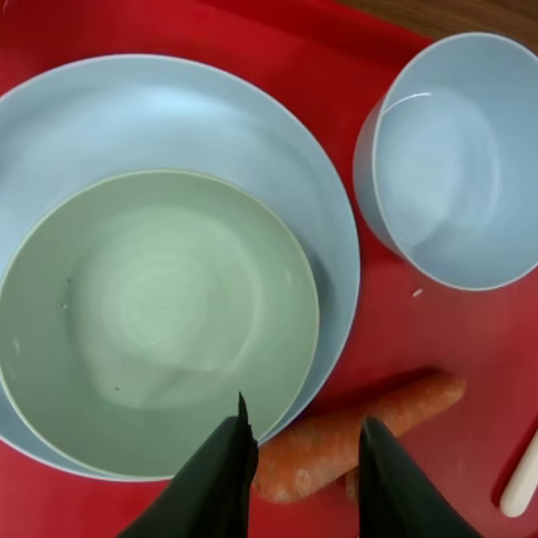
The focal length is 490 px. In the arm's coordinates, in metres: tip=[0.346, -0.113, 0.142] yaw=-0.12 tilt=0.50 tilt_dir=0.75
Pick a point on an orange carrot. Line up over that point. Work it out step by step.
Orange carrot: at (308, 456)
Going straight down, the gripper lands at: (205, 316)
Error right in the image ≈ 0.044 m
Error up in the image ≈ -0.065 m
Image right, in the arm's axes = (cos(yaw), sin(yaw)) = (cos(-0.12), sin(-0.12)) = (0.993, -0.120)
Image up, in the arm's axes = (-sin(yaw), cos(yaw)) = (0.120, 0.993)
Move = error right × image right + error up × image up = 0.044 × (0.993, -0.120) + (-0.065) × (0.120, 0.993) = (0.036, -0.070) m
Target = tip + move = (0.346, -0.113) + (0.036, -0.070) = (0.382, -0.183) m
Length of the move = √(0.036² + (-0.070)²) = 0.079 m
Lined up before moving (within 0.02 m)? 0.079 ≥ 0.02, so no
